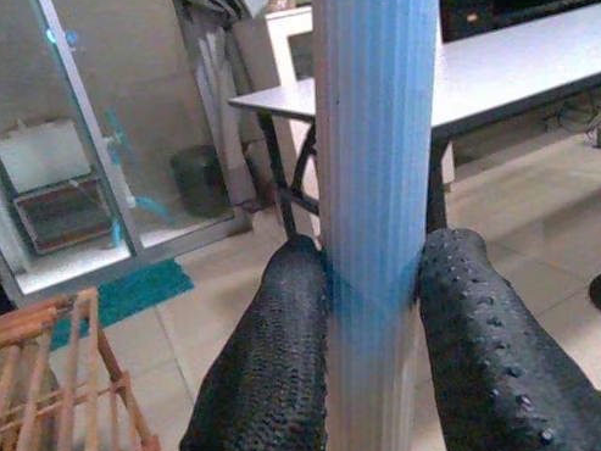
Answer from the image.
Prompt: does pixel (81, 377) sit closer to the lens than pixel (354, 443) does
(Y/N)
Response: N.

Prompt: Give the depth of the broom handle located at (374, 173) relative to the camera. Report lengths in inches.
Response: 3 in.

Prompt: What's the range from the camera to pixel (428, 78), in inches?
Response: 3 in.

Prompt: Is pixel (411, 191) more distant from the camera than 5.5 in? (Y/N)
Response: N.

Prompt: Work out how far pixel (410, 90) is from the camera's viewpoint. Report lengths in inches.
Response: 3 in.

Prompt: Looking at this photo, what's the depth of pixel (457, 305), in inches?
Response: 3 in.

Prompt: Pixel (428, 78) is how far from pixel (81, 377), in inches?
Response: 38 in.

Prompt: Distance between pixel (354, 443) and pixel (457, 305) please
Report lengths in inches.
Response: 2 in.

